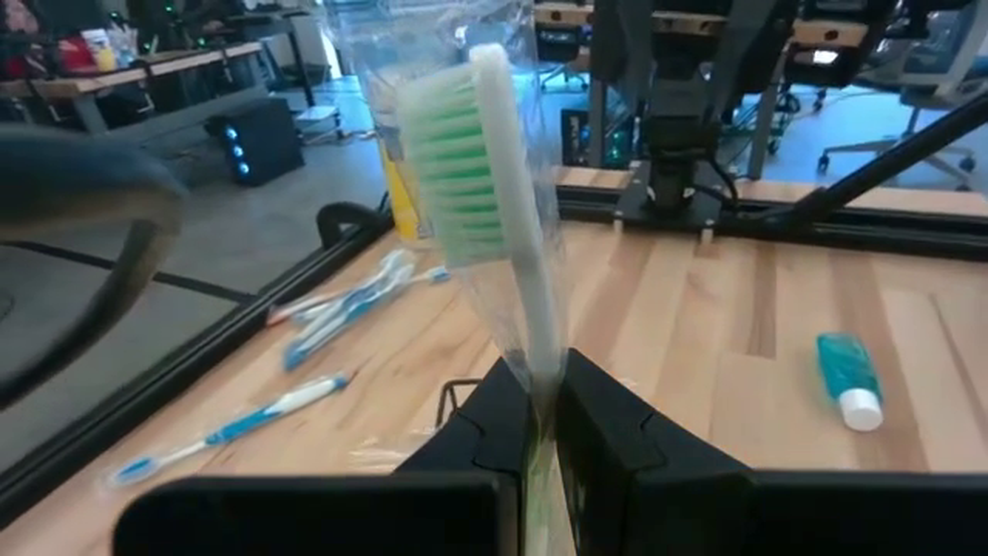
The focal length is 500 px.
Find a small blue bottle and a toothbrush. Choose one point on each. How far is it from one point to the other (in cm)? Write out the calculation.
Small blue bottle: pixel (845, 360), depth ≈ 38.2 cm
Toothbrush: pixel (145, 465), depth ≈ 38.2 cm
Gap across the image ≈ 54.6 cm
Depth gap = 38.2 - 38.2 = 0.0 cm
Total distance = sqrt(gap across the image^2 + depth gap^2) = sqrt(54.6^2 + 0.0^2) = 54.6 cm
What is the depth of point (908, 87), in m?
2.193
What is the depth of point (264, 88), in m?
3.654
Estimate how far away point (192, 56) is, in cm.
316.9
